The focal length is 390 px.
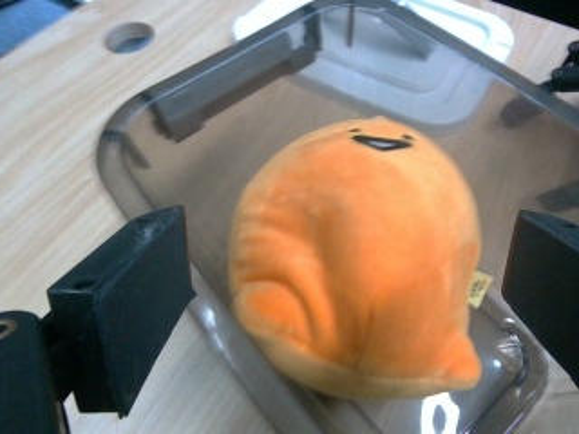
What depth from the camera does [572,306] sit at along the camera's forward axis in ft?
0.243

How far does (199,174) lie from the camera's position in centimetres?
31.3

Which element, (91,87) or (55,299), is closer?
(55,299)

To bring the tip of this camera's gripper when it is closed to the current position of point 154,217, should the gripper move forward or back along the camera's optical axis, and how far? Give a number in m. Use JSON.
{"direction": "back", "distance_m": 0.022}

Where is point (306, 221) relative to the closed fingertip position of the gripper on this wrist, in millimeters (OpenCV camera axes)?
(-8, -6, 58)

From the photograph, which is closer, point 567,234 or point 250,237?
point 567,234

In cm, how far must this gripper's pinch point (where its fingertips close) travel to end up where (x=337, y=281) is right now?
4.8

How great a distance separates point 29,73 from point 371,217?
1.270ft

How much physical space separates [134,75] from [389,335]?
0.342 m

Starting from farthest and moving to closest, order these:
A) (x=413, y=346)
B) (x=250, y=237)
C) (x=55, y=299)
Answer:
(x=250, y=237), (x=413, y=346), (x=55, y=299)

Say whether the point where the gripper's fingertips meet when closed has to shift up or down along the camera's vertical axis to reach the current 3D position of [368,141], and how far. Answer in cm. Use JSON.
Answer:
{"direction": "up", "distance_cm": 4.2}

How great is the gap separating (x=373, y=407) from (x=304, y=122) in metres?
0.223

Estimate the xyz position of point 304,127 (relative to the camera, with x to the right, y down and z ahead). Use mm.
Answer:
(13, -75, 329)

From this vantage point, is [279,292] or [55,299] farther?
[279,292]

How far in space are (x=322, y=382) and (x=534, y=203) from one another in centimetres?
21.8

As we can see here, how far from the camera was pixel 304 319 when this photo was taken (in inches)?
6.32

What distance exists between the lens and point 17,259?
0.287 metres

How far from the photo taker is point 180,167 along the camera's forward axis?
0.317 m

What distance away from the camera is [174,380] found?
0.778 ft

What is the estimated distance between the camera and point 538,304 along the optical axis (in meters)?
0.084

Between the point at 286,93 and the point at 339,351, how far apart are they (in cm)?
25.6

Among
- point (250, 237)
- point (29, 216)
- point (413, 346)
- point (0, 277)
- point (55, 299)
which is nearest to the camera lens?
point (55, 299)

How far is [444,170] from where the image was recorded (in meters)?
0.179

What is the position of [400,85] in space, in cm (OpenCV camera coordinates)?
(9.9, -11.7, 34.5)

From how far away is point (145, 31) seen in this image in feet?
1.351

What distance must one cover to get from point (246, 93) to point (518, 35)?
31.5 cm

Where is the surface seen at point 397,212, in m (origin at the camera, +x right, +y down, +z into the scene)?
(0.044, -0.002, 0.157)
